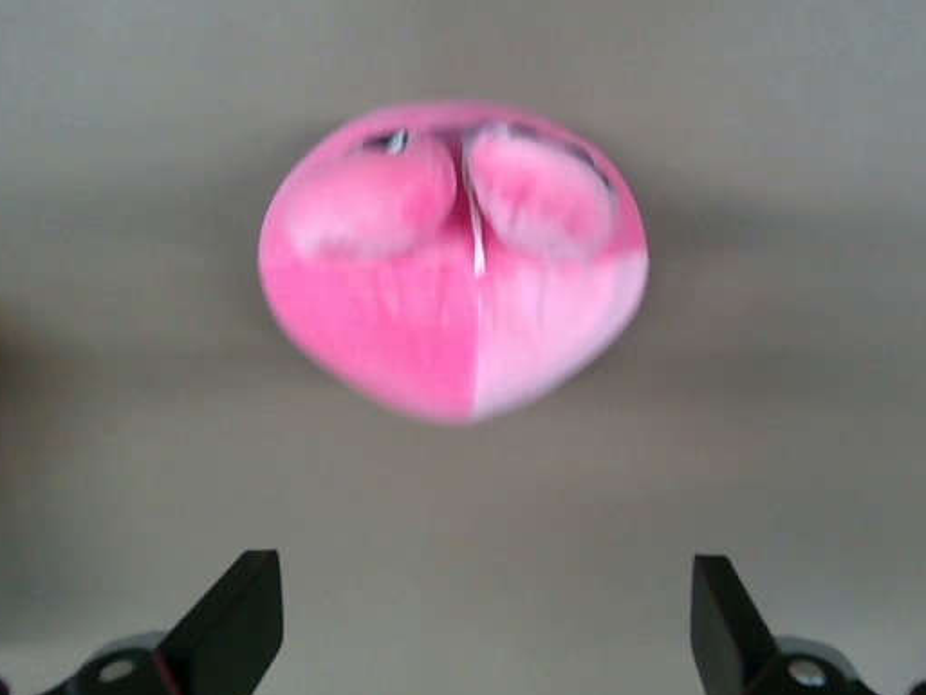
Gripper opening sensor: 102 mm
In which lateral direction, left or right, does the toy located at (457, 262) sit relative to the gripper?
left
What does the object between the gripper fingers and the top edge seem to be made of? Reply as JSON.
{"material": "plush fabric"}
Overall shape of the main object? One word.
Rounded
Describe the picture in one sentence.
A two-tone pink plush toy lies on a plain greyish surface, with two black gripper fingers visible at the bottom corners.
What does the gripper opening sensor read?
It reads 102 mm.
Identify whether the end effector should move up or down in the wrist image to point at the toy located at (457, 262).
up
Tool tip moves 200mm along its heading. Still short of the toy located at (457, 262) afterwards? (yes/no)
no
